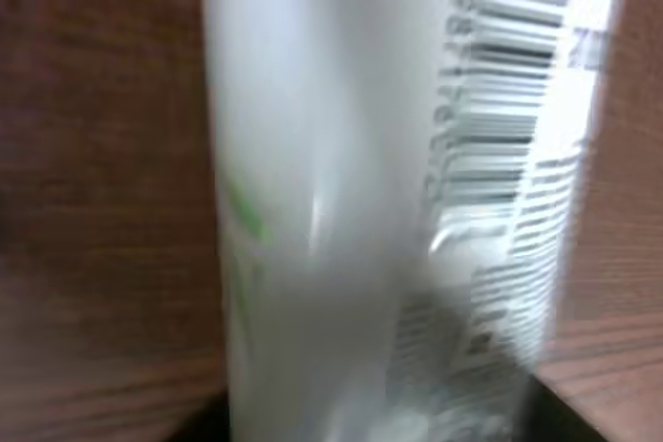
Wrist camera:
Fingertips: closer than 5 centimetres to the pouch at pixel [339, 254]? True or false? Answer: True
